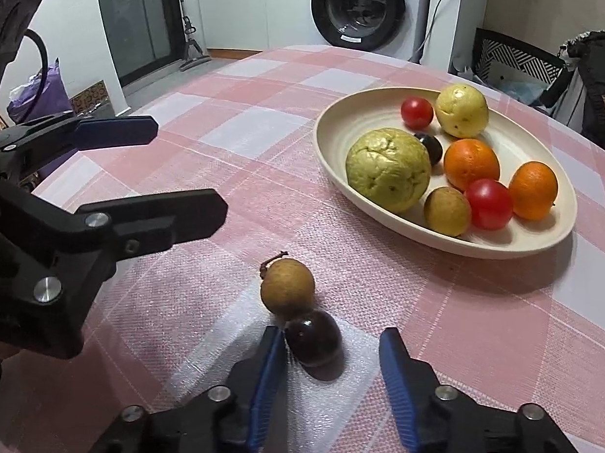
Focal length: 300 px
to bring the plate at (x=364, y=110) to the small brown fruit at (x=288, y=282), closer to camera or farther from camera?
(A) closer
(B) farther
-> (A)
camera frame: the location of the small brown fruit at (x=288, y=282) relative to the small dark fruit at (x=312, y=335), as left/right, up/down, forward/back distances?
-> left 1.0 centimetres, then up 2.0 centimetres, then forward 1.0 centimetres
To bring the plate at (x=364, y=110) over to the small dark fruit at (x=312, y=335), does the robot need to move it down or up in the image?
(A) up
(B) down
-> (B)
